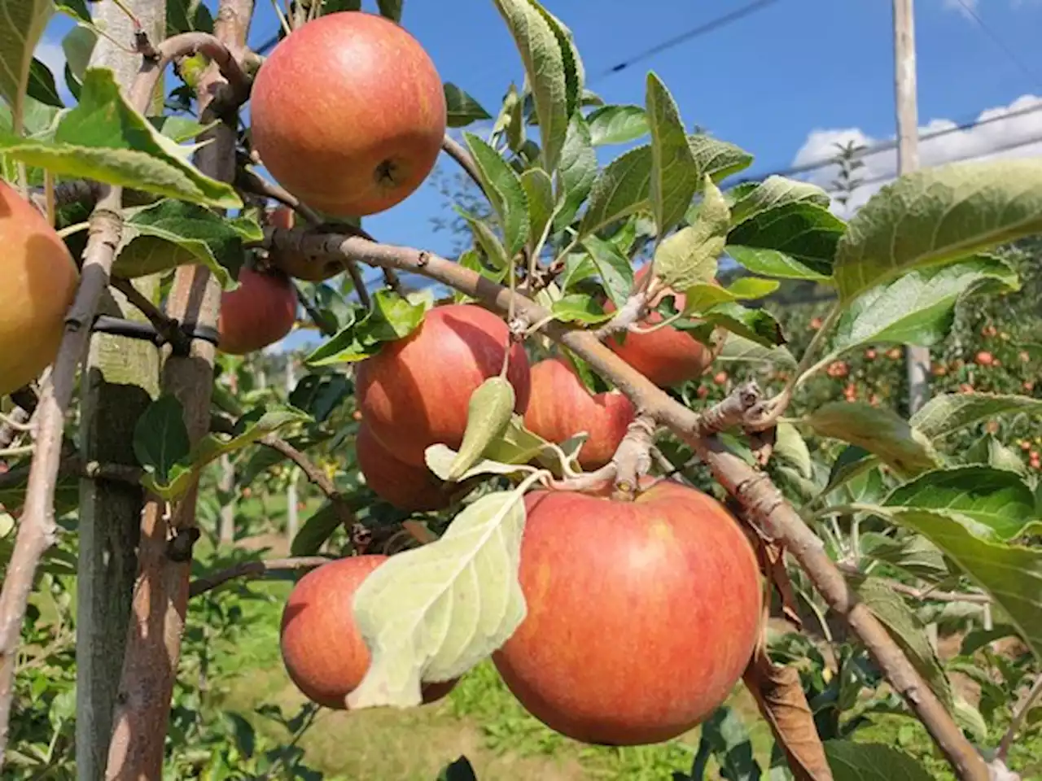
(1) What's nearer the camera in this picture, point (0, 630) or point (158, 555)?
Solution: point (0, 630)
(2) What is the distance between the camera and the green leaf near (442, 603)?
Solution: 38.0 cm
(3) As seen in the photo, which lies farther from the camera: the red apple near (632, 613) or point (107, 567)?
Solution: point (107, 567)
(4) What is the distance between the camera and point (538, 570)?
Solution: 44.6 cm
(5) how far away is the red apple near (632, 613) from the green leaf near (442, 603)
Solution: 7.9 cm
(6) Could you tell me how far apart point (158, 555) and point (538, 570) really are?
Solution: 15.6 cm
